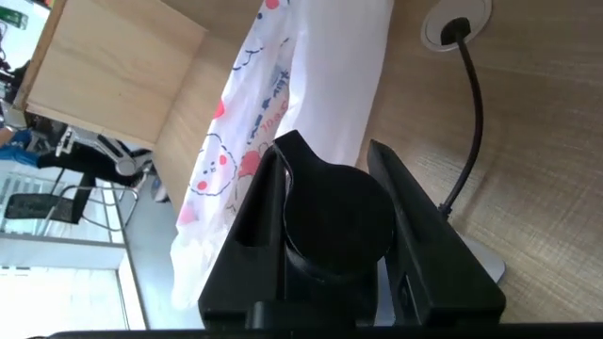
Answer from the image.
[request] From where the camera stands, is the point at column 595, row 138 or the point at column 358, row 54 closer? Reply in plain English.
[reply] The point at column 595, row 138, it seems.
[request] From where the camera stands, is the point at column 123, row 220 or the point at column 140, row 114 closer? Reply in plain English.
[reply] The point at column 140, row 114, it seems.
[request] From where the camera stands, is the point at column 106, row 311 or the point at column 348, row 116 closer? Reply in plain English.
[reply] The point at column 348, row 116, it seems.
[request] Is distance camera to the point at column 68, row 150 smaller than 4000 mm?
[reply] yes
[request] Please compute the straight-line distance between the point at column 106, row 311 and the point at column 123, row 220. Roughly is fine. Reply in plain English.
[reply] Somewhere around 880 mm.
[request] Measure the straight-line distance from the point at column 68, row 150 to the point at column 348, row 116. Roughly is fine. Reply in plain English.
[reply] Just about 2807 mm.
